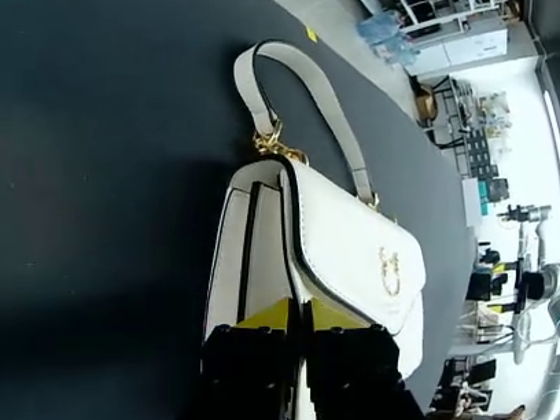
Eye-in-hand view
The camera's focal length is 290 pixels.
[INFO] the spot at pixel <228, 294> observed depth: 14.3 centimeters
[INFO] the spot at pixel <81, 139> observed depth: 10.2 centimeters
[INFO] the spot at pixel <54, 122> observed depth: 9.2 centimeters
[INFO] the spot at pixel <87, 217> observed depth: 10.3 centimeters
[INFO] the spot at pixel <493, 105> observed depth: 394.3 centimeters
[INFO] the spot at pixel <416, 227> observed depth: 48.0 centimeters
